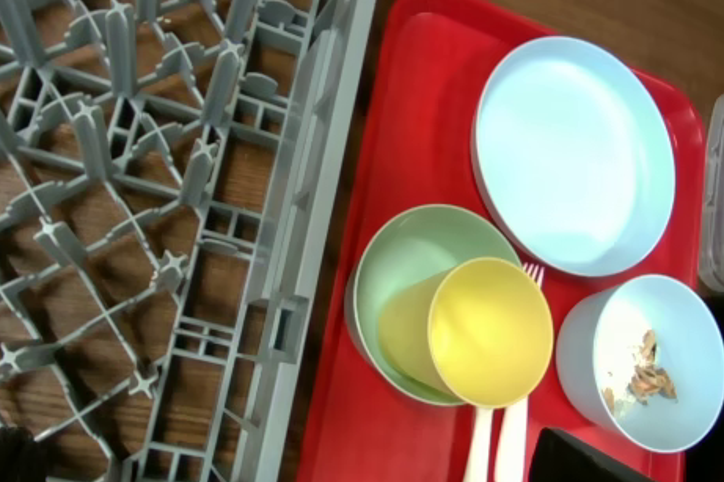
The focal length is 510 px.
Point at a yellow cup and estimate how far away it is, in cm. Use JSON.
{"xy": [464, 322], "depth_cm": 32.2}
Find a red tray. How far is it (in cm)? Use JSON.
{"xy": [387, 443], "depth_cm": 33.2}
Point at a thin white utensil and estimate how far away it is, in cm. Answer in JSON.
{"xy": [509, 467], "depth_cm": 34.5}
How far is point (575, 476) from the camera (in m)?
0.081
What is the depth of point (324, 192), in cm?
23.4
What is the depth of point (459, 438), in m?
0.347
